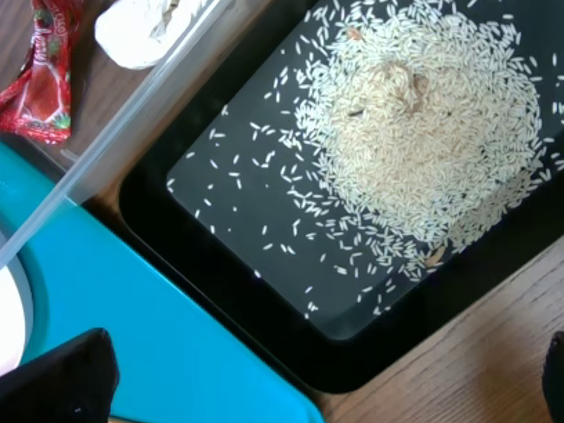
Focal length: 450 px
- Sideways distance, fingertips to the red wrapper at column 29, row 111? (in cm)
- Left by 19 cm
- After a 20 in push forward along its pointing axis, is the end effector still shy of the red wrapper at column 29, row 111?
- No
